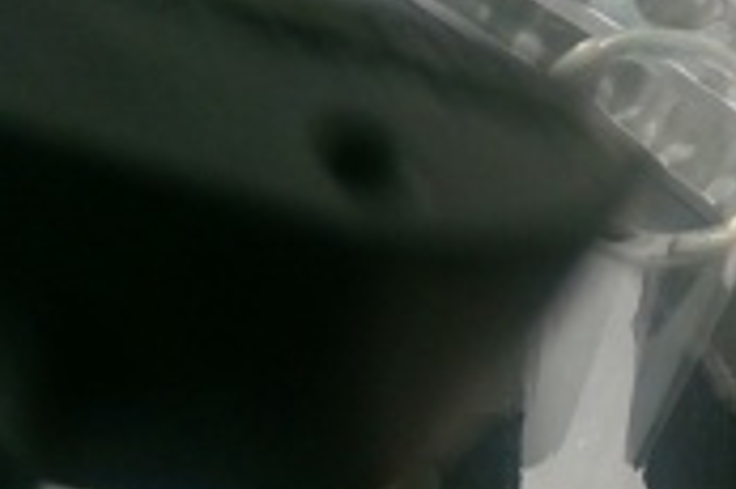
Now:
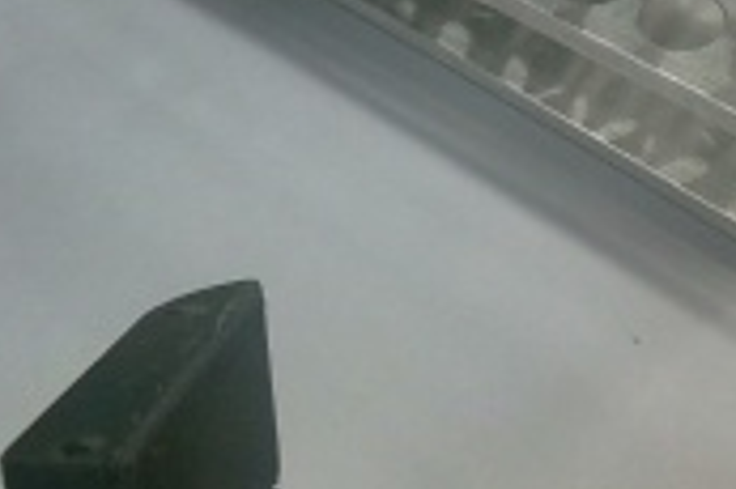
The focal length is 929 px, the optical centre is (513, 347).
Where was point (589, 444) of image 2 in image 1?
out of view
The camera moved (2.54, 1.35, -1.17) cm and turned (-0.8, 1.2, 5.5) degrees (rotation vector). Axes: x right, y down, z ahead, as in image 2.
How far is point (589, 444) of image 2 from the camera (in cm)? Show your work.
Match in image 1: out of view, so can't triangulate
Estimated depth ~ 19.4 cm
